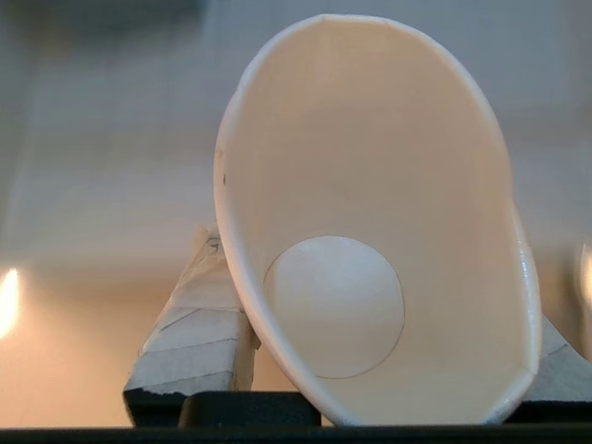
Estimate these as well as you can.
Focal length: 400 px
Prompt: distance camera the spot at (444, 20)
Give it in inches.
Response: I'd estimate 8.7 in.

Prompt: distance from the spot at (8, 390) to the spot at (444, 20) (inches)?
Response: Close to 13.2 in.

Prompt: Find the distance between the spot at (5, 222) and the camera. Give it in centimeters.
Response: It's roughly 27.7 cm from the lens.

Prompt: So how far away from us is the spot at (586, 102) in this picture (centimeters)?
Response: 19.7 cm or so.

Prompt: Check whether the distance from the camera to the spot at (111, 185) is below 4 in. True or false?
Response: false

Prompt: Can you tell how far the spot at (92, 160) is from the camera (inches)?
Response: I'd estimate 8.9 in.

